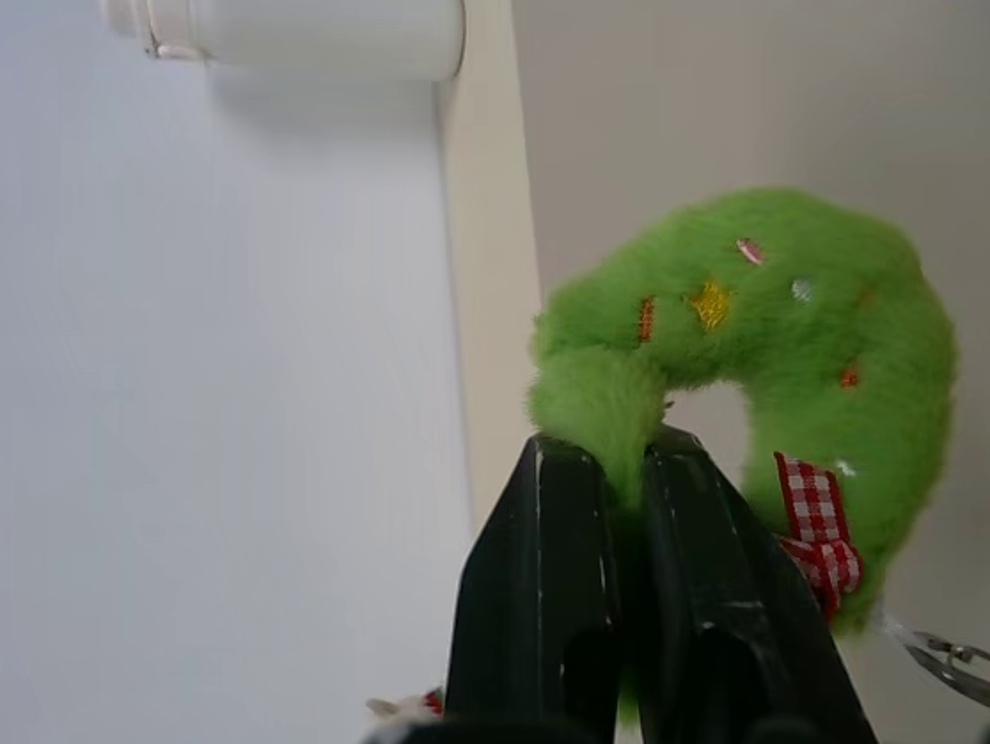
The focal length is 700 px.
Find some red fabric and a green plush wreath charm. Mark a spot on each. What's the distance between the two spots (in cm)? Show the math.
Red fabric: at (818, 544), depth ≈ 9.2 cm
Green plush wreath charm: at (786, 295), depth ≈ 9.9 cm
Offset across the image ≈ 3.4 cm
Depth offset = 9.9 − 9.2 = 0.7 cm
Straight-line distance = √(offset across the image² + depth offset²) = √(3.4² + 0.7²) = 3.5 cm
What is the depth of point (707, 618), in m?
0.06
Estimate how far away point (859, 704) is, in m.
0.06
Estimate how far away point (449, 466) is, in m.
0.62
